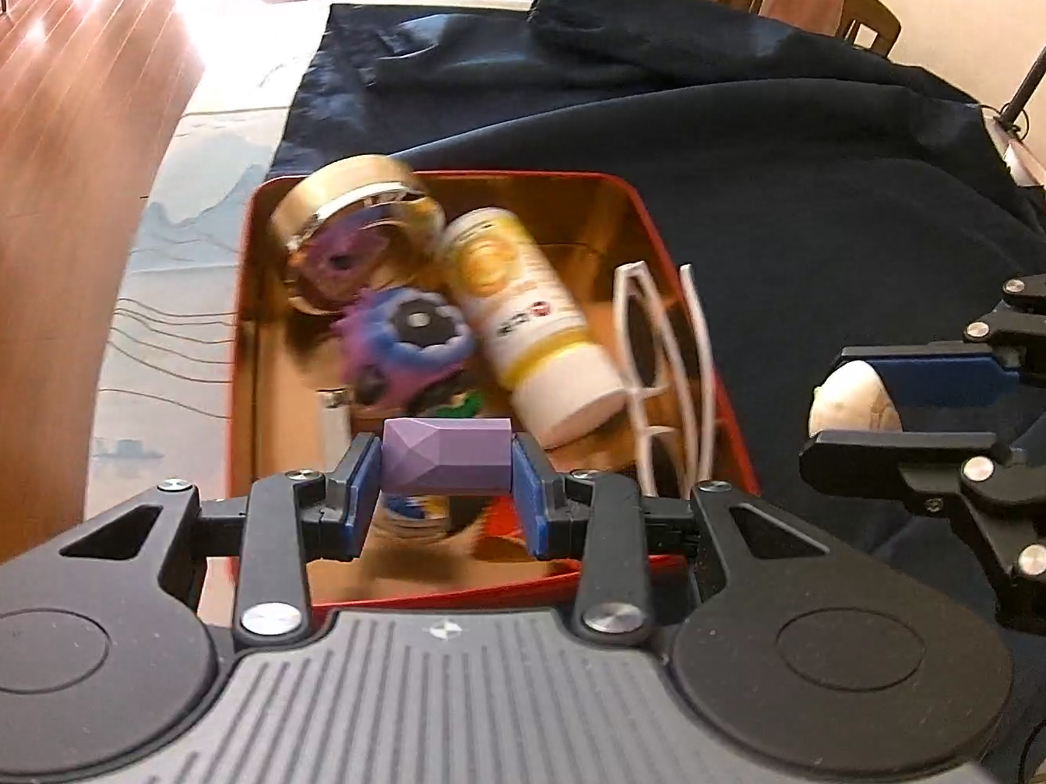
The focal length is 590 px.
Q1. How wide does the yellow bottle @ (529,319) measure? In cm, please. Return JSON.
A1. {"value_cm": 4.3}

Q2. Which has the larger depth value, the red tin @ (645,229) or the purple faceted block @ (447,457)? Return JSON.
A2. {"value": "red tin"}

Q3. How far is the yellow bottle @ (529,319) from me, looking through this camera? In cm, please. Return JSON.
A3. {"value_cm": 23.3}

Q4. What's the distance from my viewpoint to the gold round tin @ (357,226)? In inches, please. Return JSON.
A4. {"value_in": 9.0}

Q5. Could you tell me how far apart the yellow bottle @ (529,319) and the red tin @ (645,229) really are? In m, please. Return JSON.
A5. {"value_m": 0.076}

